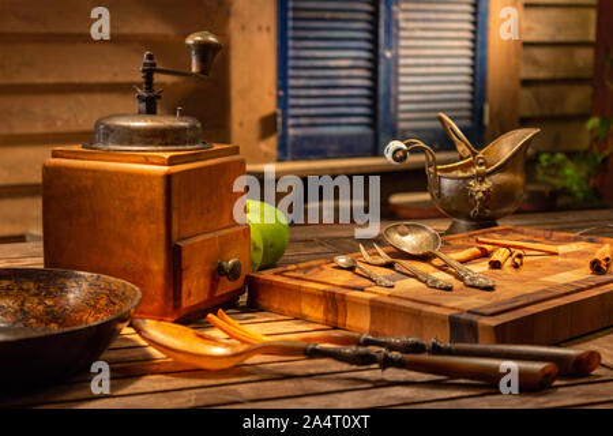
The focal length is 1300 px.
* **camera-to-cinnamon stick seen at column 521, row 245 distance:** 113.1 cm
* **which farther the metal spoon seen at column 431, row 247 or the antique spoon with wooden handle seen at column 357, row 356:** the metal spoon
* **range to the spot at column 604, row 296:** 97.8 cm
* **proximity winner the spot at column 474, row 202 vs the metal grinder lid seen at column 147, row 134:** the metal grinder lid seen at column 147, row 134
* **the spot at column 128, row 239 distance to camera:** 95.8 cm
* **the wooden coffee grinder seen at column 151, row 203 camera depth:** 94.8 cm
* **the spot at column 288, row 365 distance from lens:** 89.0 cm
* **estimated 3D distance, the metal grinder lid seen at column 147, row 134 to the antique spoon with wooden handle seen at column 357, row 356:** 24.8 cm
